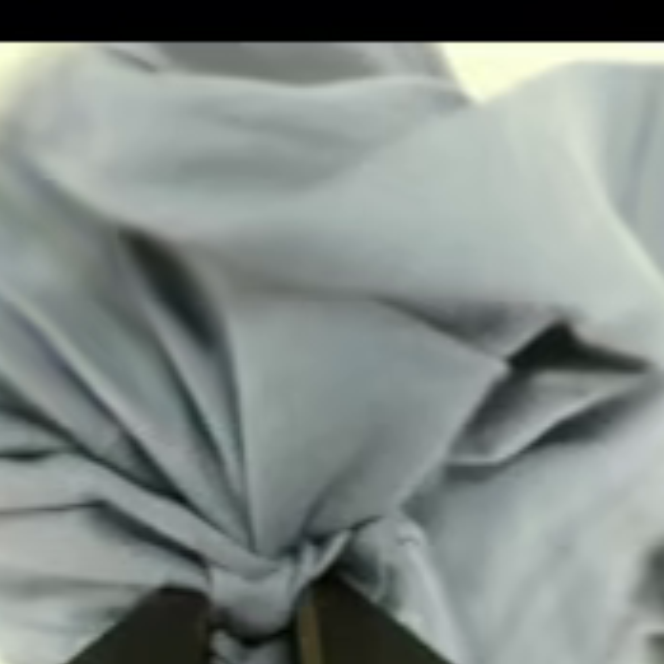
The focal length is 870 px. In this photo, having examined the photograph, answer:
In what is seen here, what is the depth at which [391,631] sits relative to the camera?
0.484 feet

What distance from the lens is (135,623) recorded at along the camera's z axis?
146 millimetres

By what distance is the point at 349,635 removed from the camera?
0.146 m

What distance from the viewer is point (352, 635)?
0.479 ft

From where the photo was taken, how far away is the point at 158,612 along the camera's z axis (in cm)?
15.2

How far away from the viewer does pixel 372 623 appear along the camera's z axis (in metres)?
0.151

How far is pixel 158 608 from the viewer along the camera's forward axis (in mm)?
153

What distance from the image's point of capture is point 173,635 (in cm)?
14.3

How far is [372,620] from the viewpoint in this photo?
153 millimetres
